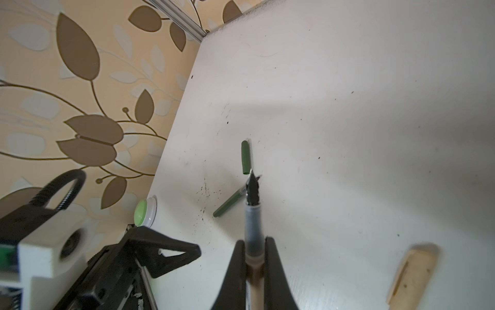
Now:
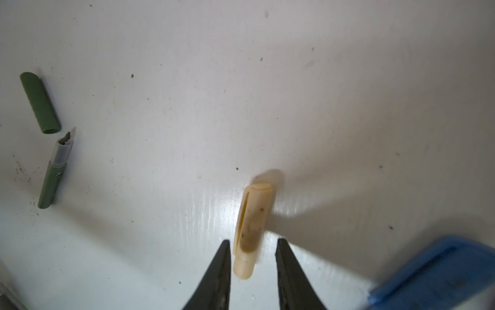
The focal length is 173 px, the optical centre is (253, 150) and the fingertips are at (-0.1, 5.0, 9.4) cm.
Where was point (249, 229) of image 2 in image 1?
[414, 282]
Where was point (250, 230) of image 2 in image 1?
[415, 282]
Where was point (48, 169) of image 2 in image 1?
[234, 194]
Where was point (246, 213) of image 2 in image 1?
[408, 269]
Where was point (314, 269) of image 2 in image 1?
out of view
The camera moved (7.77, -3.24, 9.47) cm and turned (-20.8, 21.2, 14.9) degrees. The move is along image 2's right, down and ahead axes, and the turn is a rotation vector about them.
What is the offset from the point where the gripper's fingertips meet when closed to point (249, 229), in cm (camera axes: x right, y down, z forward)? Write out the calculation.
Same point in image 1: (414, 282)
Lens distortion: small
Corrected for the turn = (414, 282) rotated by (20.8, -21.2, -14.9) degrees = (322, 162)
Shift in x = 322 - 249 = 73 px
Pixels from centre = 322 - 253 = 69 px
Depth = (focal length · move right - pixels from centre · move ahead) / shift = (173 · 7.77 - 69 · 9.47) / 73 = (1344.21 - 653.43) / 73 = 690.78 / 73 = 9.5 cm
Right of the camera ≈ -0.2 cm
Down from the camera ≈ 4.0 cm
From the fingertips = (right, down, depth) - fingertips = (-0.2, 4.0, 9.5) - (-0.1, 5.0, 9.4) = (-0.1, -1.0, 0.1) cm
Is that point where the fingertips would close? yes
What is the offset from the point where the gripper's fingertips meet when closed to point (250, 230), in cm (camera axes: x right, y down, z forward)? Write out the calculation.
Same point in image 1: (415, 282)
Lens distortion: small
Corrected for the turn = (415, 282) rotated by (20.8, -21.2, -14.9) degrees = (323, 162)
Shift in x = 323 - 250 = 73 px
Pixels from centre = 323 - 253 = 70 px
Depth = (focal length · move right - pixels from centre · move ahead) / shift = (173 · 7.77 - 70 · 9.47) / 73 = (1344.21 - 662.9) / 73 = 681.31 / 73 = 9.3 cm
Right of the camera ≈ -0.2 cm
Down from the camera ≈ 4.0 cm
From the fingertips = (right, down, depth) - fingertips = (-0.2, 4.0, 9.3) - (-0.1, 5.0, 9.4) = (-0.1, -1.0, -0.1) cm
Is that point where the fingertips would close? maybe
